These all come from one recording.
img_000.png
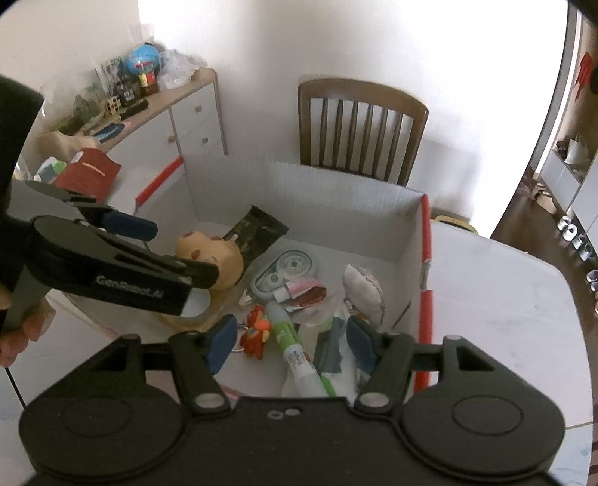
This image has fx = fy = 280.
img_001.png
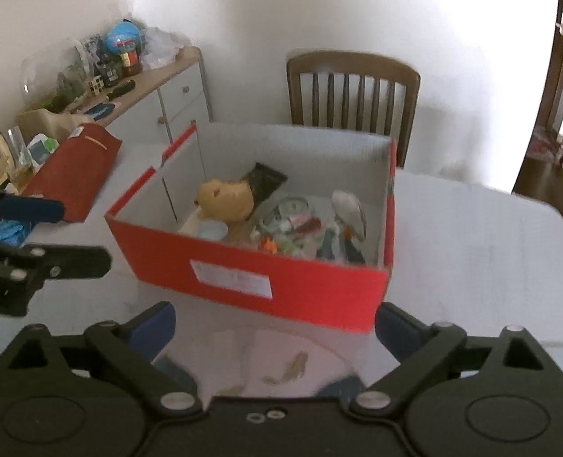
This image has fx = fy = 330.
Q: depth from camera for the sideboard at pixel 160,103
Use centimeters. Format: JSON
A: {"answer_cm": 91.2}
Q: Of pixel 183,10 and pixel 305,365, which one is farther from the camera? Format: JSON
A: {"answer": "pixel 183,10"}
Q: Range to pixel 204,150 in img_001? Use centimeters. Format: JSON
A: {"answer_cm": 46.2}
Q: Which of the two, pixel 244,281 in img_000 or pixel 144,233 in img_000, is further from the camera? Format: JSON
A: {"answer": "pixel 244,281 in img_000"}
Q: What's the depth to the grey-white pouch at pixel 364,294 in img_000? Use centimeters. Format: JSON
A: {"answer_cm": 19.6}
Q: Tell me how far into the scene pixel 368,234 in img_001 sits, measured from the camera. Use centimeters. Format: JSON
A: {"answer_cm": 40.7}
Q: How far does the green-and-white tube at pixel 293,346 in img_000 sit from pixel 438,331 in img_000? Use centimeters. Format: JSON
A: {"answer_cm": 16.3}
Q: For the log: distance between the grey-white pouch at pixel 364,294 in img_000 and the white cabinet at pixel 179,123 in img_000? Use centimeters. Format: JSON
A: {"answer_cm": 84.3}
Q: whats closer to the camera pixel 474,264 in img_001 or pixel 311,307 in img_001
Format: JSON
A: {"answer": "pixel 311,307 in img_001"}
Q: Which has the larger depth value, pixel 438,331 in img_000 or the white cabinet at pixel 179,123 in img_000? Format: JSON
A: {"answer": "white cabinet at pixel 179,123 in img_000"}
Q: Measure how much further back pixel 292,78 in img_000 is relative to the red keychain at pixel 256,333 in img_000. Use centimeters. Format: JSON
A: {"answer_cm": 61.0}
